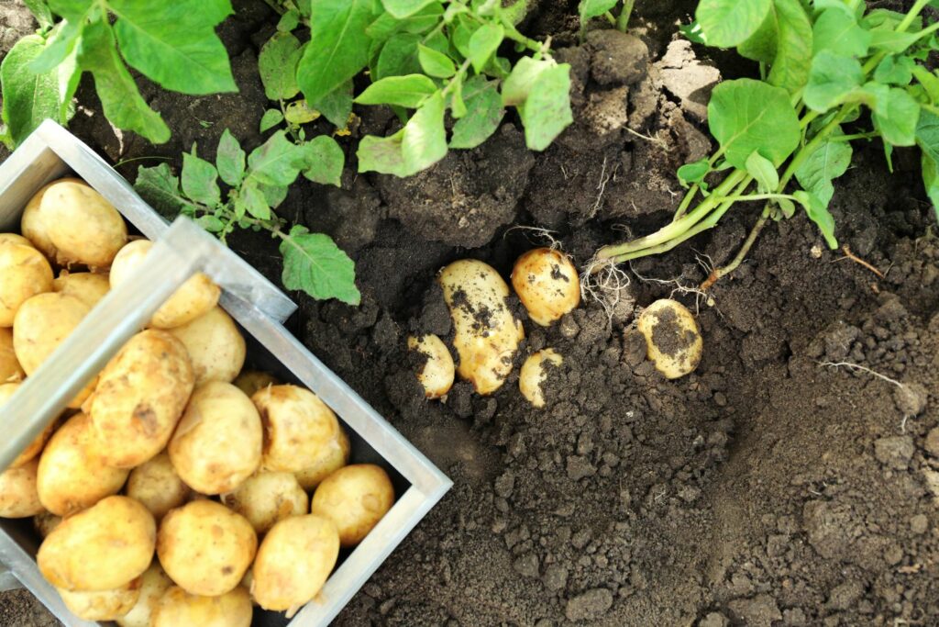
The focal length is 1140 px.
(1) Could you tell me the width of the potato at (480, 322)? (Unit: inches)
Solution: ~1.8 inches.
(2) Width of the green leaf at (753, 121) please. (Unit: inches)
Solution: ~2.3 inches.
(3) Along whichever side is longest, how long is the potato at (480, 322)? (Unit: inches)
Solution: ~4.1 inches.
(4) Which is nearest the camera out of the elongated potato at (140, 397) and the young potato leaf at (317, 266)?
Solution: The elongated potato.
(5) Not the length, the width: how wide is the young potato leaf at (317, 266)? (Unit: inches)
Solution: ~1.5 inches.
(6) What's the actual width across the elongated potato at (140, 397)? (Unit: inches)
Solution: ~2.1 inches.
